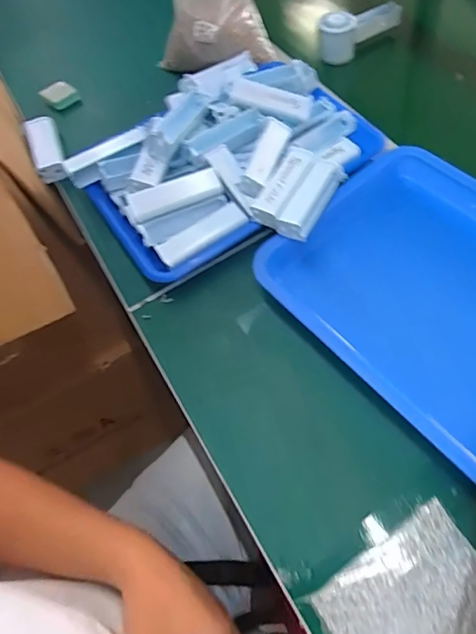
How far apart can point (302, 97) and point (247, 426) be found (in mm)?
400

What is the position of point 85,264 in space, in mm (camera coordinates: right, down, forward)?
(-191, -77, 669)

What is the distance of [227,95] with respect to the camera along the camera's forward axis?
591 millimetres

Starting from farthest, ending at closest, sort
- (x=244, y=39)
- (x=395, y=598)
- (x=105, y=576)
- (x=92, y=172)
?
(x=244, y=39) → (x=92, y=172) → (x=105, y=576) → (x=395, y=598)

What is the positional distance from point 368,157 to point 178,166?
0.772 ft

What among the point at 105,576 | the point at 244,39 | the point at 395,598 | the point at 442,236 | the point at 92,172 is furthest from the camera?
the point at 244,39

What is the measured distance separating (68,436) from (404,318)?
0.707 m

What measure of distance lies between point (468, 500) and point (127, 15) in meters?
1.114

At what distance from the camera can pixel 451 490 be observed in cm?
38.7

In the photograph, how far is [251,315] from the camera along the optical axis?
1.672 ft

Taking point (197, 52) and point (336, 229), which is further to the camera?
point (197, 52)

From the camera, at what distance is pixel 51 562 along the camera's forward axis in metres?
0.440

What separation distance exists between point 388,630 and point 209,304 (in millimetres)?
327

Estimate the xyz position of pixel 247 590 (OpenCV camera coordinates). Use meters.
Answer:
(0.020, 0.296, 0.566)

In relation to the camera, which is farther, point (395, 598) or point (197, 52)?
point (197, 52)

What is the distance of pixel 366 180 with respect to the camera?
0.512m

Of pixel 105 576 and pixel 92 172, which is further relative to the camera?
pixel 92 172

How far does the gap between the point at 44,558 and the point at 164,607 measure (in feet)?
0.346

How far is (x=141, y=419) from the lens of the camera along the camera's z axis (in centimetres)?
108.7

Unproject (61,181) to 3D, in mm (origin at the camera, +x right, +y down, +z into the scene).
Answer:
(-218, -183, 649)

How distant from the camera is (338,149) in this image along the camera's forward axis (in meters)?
0.547

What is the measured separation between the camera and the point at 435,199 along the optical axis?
1.629 ft

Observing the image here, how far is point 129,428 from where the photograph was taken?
1.090m
